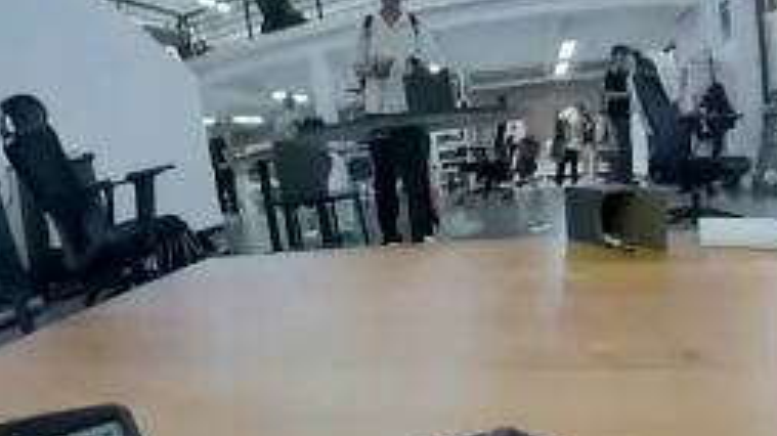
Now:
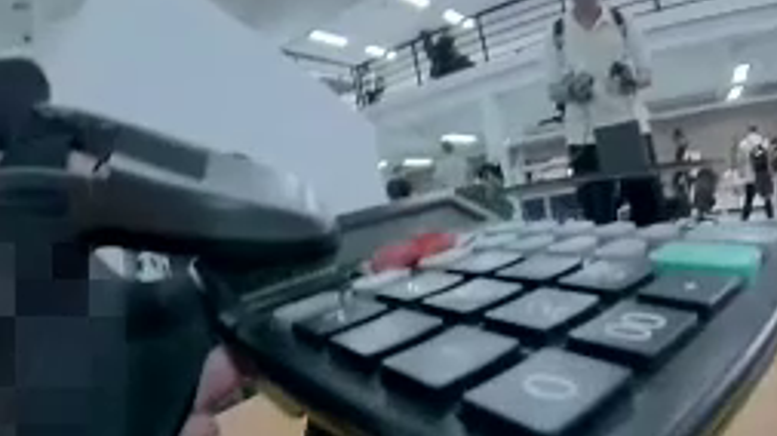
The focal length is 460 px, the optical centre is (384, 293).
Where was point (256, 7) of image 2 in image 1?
out of view
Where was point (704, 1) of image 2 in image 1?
out of view
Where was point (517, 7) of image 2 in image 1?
out of view
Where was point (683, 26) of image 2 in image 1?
out of view
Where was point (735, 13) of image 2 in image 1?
out of view
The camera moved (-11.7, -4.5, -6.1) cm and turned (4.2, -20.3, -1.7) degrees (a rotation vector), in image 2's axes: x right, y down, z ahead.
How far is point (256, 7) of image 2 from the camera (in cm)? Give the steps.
Match in image 1: out of view, so can't triangulate
Depth ≈ 729.2 cm
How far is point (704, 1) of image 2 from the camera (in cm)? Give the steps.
Match in image 1: out of view, so can't triangulate
Depth ≈ 420.7 cm
